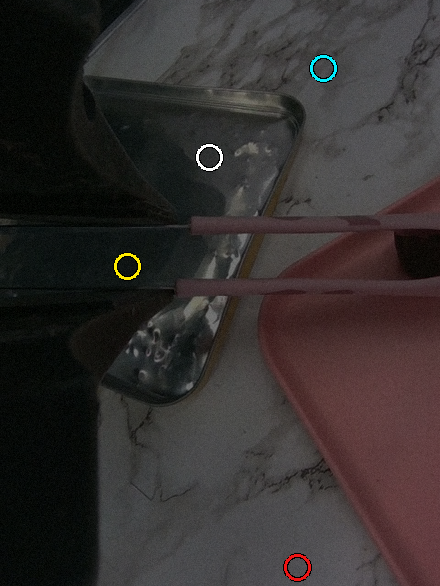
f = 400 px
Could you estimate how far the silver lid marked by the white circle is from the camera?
23.1 cm.

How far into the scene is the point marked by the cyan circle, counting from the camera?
23.9 cm.

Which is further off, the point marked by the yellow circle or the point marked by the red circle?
The point marked by the yellow circle.

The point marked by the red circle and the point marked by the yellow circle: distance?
15.4 cm.

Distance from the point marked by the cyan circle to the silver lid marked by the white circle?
9.3 cm.

